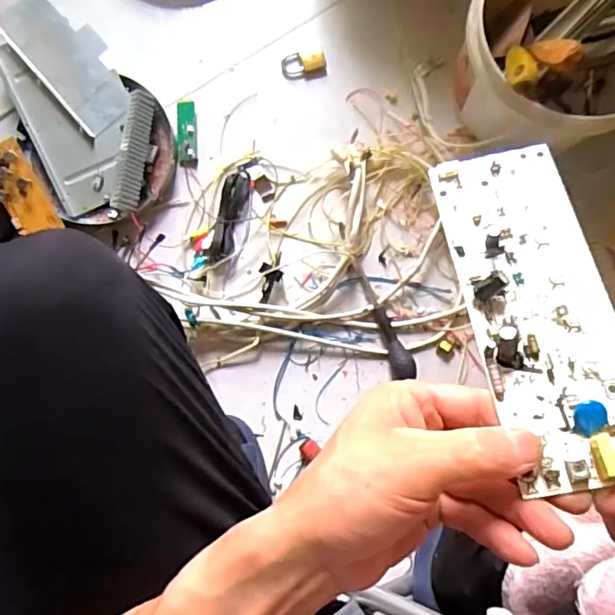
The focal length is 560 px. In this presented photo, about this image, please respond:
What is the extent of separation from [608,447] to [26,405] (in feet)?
0.969

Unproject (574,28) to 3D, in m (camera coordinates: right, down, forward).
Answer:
(0.295, -0.308, 0.623)

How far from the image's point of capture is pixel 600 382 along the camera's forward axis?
0.905 feet

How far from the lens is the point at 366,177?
742mm

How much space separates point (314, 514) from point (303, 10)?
0.754m

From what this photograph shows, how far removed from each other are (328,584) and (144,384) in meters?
0.143

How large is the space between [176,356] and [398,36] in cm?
62.5

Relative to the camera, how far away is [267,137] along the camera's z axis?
0.755 m

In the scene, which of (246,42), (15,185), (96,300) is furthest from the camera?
(246,42)

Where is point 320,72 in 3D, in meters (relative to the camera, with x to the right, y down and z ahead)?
(0.018, -0.319, 0.768)

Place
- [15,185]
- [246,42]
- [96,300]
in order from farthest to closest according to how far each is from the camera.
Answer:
1. [246,42]
2. [15,185]
3. [96,300]

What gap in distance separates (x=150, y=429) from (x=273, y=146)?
51.7cm

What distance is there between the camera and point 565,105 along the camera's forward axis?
2.466 ft

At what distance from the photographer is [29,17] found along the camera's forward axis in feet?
2.355

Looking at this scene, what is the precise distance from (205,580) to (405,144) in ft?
2.034

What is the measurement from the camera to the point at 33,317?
0.291 meters

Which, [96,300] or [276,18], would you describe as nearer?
[96,300]

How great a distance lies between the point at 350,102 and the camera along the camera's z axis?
0.770 meters

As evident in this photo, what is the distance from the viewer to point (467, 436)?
0.251 m

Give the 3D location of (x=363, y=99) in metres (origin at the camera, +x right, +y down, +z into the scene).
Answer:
(0.076, -0.284, 0.770)

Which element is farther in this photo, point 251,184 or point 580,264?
point 251,184

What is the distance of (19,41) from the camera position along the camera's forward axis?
2.370ft
